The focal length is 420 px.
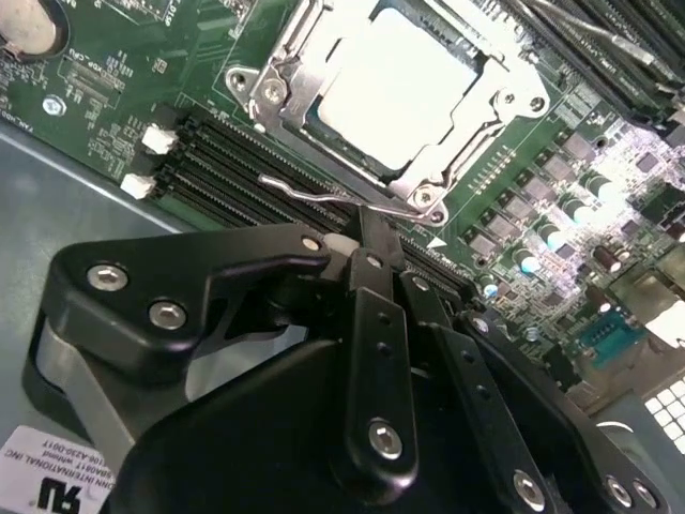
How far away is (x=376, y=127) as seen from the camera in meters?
0.15

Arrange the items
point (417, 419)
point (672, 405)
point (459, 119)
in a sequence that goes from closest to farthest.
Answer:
point (417, 419) → point (459, 119) → point (672, 405)

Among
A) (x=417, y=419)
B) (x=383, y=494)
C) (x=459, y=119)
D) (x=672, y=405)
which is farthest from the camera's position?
(x=672, y=405)

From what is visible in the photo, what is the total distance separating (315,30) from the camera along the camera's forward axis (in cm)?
14.1

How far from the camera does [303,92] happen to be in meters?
0.15

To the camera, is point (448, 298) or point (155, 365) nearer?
point (155, 365)

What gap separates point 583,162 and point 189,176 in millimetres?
159

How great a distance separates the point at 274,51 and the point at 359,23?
1.20 inches

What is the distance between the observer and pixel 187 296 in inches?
3.02

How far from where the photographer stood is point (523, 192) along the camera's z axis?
0.17m

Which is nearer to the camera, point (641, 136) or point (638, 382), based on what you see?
point (641, 136)

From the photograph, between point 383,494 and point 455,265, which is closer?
point 383,494

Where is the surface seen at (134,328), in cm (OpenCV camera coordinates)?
(-3.2, 1.2, 6.6)

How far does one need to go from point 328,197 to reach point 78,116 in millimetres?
101

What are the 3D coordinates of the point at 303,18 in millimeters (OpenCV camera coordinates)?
(-12, -79, 140)

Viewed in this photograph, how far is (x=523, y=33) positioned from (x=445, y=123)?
0.128 ft

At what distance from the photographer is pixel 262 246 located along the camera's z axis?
101 mm

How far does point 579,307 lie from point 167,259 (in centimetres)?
19.9

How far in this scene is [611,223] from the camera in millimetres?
184

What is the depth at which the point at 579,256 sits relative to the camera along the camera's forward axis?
0.19 m

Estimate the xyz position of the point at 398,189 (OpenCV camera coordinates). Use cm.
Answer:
(2.3, -2.6, 16.9)

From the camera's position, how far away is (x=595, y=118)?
0.16 meters

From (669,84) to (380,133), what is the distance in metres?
0.10
